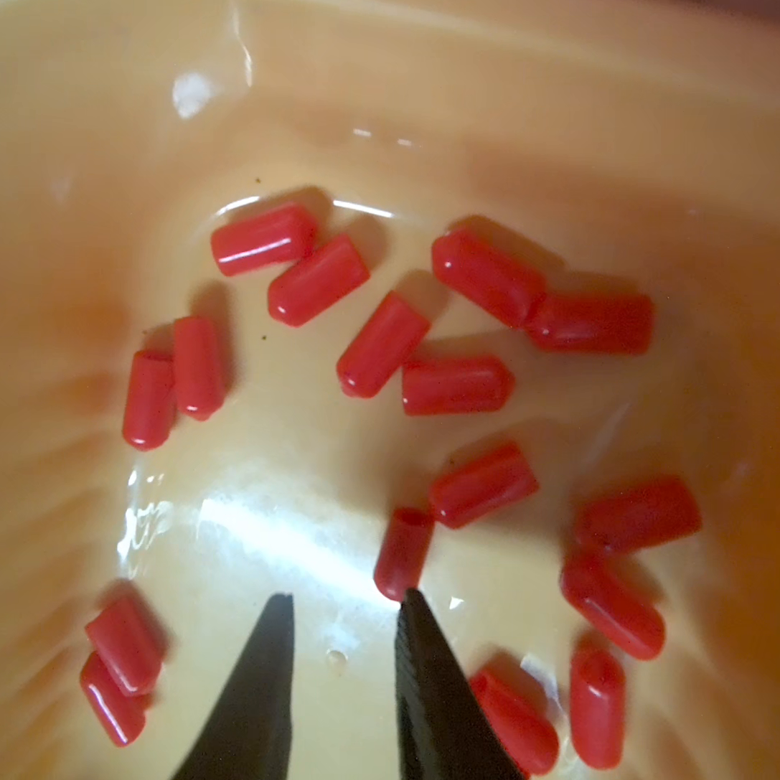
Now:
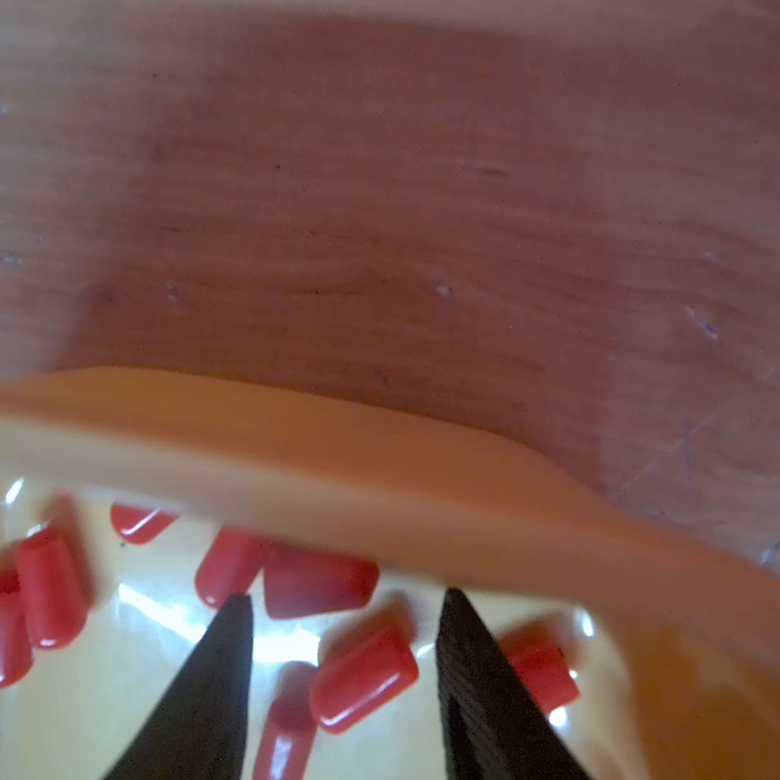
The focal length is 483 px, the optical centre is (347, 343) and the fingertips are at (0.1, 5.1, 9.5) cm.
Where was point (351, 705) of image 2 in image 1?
[464, 508]
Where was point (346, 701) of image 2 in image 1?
[459, 502]
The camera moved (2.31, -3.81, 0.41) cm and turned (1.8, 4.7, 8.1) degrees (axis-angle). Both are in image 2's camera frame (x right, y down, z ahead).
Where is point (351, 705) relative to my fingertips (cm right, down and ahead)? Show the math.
In image 1: (464, 508)
Lens distortion: small
Without the rotation = (464, 508) rotated by (-1.8, -4.7, -8.1) degrees = (447, 507)
Parallax in y = 507 - 705 = -198 px
Pixels from centre = 507 - 343 = 164 px
Depth = (focal length * move down - pixels from centre * move ahead) / parallax = (483 * (-3.81) - 164 * 0.41) / (-198) = (-1840.23 - 67.24) / (-198) = -1907.47 / (-198) = 9.6 cm
Right of the camera: about 0.1 cm
Down from the camera: about 6.8 cm
Offset = (right, down, depth) - fingertips = (0.1, 6.8, 9.6) - (0.1, 5.1, 9.5) = (0.0, 1.7, 0.1) cm
Would closing now pinch that exact spot? maybe
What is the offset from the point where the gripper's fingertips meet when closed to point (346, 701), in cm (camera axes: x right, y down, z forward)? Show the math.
In image 1: (459, 502)
Lens distortion: small
Without the rotation = (459, 502) rotated by (-1.8, -4.7, -8.1) degrees = (441, 501)
Parallax in y = 501 - 701 = -200 px
Pixels from centre = 501 - 343 = 158 px
Depth = (focal length * move down - pixels from centre * move ahead) / parallax = (483 * (-3.81) - 158 * 0.41) / (-200) = (-1840.23 - 64.78) / (-200) = -1905.01 / (-200) = 9.5 cm
Right of the camera: about 0.0 cm
Down from the camera: about 6.6 cm
Offset = (right, down, depth) - fingertips = (0.0, 6.6, 9.5) - (0.1, 5.1, 9.5) = (-0.1, 1.5, 0.0) cm
Would closing now pinch that exact spot? maybe
